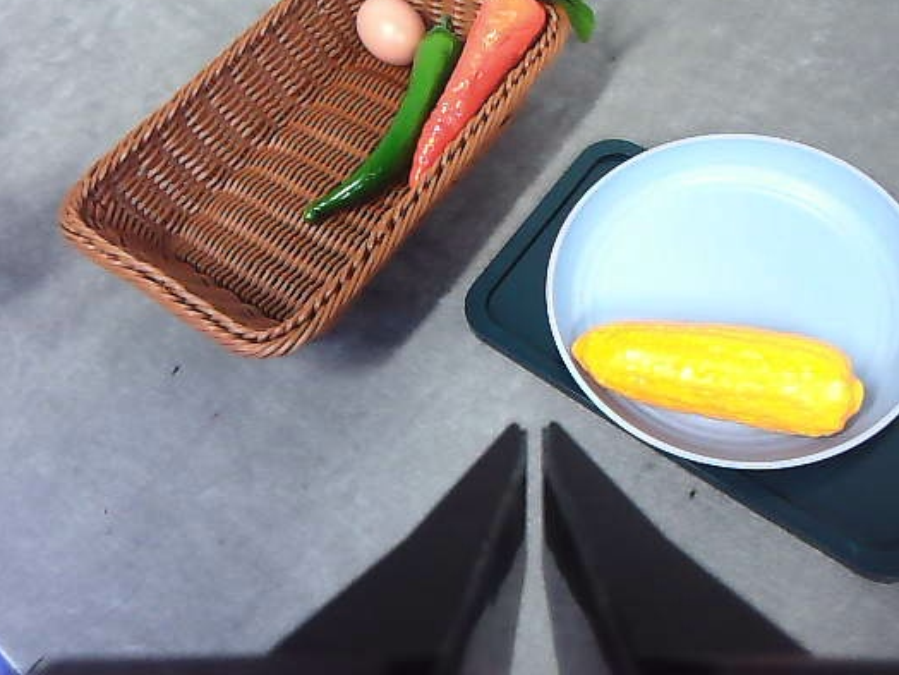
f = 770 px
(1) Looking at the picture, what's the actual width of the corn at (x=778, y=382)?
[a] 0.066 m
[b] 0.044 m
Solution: b
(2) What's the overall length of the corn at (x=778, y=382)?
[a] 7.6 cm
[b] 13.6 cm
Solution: b
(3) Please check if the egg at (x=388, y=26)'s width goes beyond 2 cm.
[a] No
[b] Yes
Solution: b
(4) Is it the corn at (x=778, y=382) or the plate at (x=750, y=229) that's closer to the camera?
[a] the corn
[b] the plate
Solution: a
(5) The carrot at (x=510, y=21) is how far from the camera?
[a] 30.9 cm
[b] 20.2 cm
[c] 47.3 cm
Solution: c
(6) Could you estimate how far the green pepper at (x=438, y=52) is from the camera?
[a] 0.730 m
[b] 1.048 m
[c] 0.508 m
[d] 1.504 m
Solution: c
